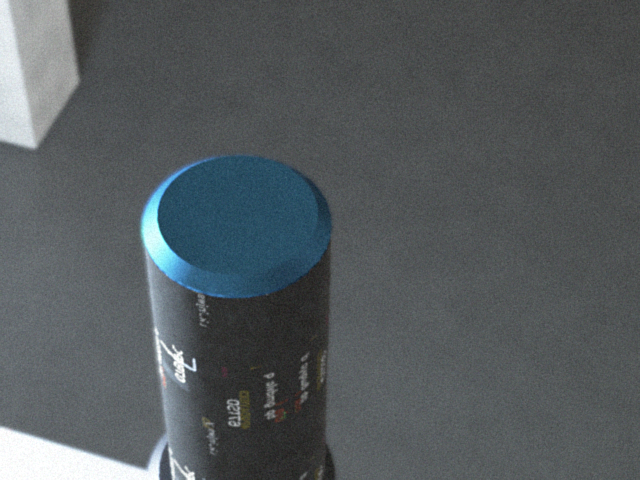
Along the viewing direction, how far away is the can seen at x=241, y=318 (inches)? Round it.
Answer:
16 inches
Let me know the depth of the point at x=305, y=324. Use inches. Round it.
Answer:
16 inches
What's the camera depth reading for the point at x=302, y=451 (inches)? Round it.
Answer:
18 inches
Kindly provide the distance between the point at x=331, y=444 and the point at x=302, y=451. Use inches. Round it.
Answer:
50 inches
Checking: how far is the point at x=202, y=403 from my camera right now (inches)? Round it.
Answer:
17 inches
